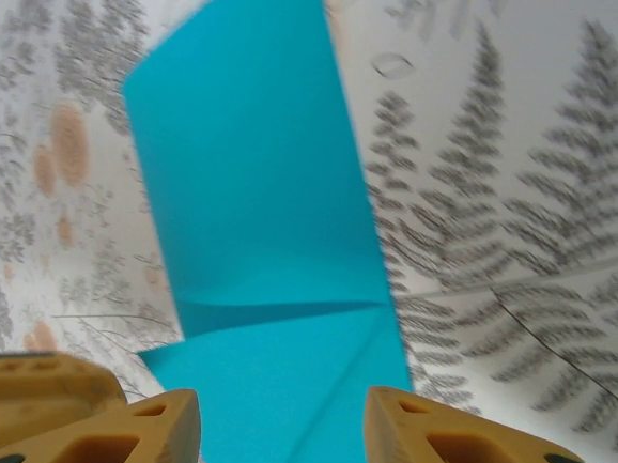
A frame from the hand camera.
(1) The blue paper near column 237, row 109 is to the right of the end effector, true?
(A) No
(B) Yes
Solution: A
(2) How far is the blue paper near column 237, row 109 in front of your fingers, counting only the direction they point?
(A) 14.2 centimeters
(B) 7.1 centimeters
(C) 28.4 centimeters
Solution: B
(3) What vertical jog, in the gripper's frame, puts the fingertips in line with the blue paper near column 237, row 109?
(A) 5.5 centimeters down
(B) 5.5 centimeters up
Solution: B
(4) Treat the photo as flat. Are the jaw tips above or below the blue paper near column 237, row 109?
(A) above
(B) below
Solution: B
